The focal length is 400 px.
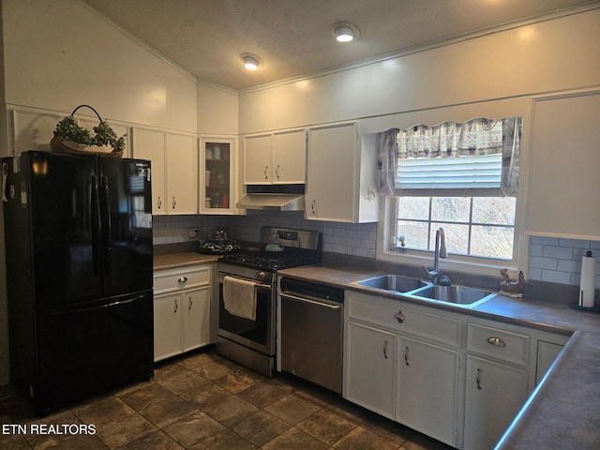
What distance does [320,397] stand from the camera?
301cm

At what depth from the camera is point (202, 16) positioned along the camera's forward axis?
287 centimetres

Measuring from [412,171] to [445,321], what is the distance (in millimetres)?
1277

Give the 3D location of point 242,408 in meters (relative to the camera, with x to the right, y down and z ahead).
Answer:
(-0.41, 1.30, 2.84)

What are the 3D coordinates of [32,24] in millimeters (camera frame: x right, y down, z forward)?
(-1855, -1387, 2781)

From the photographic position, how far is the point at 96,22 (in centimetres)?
309

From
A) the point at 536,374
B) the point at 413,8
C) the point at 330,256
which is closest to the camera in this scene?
the point at 536,374

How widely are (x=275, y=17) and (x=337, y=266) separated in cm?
199

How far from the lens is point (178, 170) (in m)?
3.74

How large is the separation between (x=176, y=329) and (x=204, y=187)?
137 cm

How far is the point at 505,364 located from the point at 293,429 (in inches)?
53.3

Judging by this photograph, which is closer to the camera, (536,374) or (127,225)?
(536,374)

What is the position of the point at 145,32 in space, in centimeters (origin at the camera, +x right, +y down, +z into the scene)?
(-124, -155, 323)

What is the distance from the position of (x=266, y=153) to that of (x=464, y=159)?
1.73 metres

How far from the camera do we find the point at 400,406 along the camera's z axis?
8.34 ft

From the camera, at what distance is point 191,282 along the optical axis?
142 inches

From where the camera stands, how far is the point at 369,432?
2.56 m

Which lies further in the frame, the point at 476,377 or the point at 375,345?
the point at 375,345

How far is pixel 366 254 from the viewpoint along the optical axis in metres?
3.39

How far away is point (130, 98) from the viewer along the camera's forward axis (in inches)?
132

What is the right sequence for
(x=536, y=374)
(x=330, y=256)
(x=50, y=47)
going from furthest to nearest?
(x=330, y=256), (x=50, y=47), (x=536, y=374)

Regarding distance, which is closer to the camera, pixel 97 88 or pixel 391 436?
pixel 391 436

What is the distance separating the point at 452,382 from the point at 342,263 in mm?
1434
